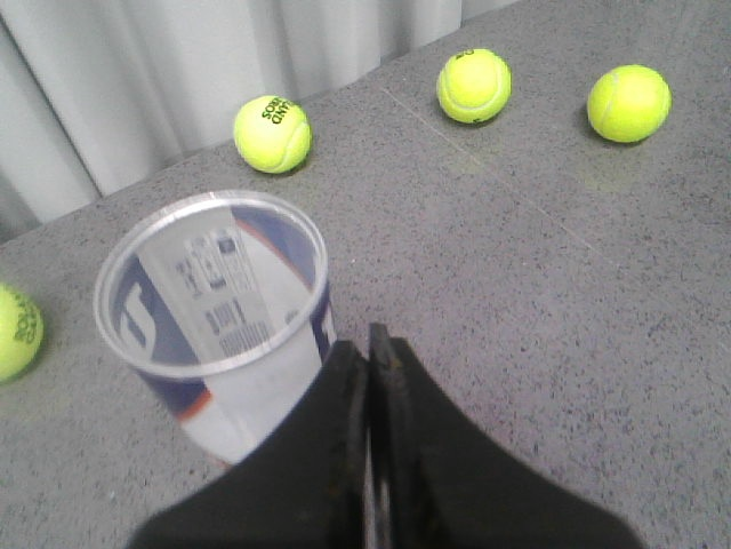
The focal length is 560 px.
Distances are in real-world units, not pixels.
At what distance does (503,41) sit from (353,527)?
62.1 cm

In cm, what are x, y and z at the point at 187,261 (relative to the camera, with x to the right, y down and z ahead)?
(-7.1, 0.5, 22.2)

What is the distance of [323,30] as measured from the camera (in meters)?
0.58

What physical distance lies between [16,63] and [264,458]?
1.422 ft

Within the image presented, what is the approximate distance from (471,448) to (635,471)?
0.32 meters

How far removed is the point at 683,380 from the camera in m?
0.37

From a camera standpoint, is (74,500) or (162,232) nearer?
(162,232)

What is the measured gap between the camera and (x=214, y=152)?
0.53 meters

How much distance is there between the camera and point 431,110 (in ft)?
1.81

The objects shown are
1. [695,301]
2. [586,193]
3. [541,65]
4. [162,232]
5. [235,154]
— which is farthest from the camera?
[541,65]

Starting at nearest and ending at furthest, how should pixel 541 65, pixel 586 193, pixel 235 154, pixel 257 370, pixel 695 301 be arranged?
pixel 257 370 → pixel 695 301 → pixel 586 193 → pixel 235 154 → pixel 541 65

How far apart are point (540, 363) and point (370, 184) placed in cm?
20.9

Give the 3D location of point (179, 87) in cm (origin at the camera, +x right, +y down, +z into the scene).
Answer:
(-16.9, -14.6, 51.0)

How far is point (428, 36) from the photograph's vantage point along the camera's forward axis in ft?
2.11

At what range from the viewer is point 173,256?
8.51 inches

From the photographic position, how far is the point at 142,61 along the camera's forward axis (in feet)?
1.57

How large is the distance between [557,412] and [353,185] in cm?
24.8

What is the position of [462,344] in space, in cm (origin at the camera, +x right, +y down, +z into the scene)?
(6.7, 6.7, 39.3)

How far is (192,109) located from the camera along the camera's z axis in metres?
0.52

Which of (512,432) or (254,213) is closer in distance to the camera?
(254,213)

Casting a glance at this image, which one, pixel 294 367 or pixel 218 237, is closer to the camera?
pixel 294 367

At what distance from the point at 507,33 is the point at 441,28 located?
0.245 ft

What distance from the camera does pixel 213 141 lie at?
0.55m
